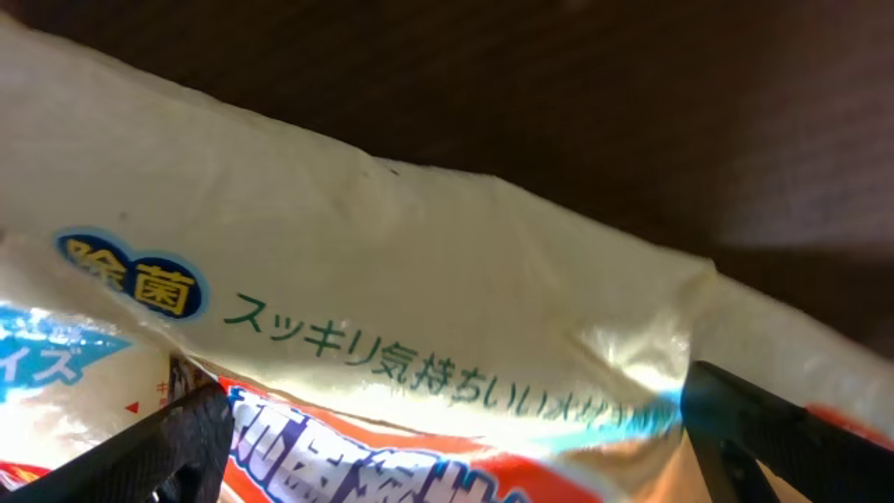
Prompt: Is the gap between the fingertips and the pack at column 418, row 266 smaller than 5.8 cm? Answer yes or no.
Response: yes

